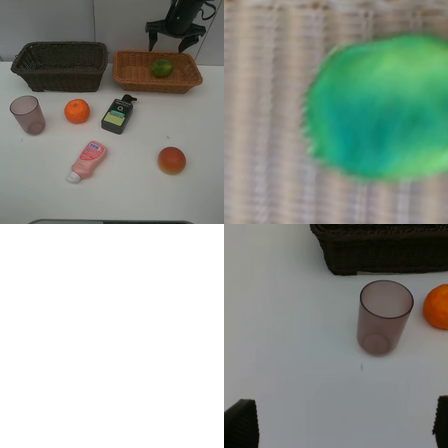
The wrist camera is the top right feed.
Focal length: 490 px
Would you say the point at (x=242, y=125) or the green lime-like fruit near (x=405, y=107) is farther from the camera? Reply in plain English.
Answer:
Looks like the point at (x=242, y=125).
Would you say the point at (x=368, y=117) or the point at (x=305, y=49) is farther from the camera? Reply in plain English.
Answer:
Looks like the point at (x=305, y=49).
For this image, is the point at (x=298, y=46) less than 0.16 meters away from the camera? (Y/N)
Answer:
N.
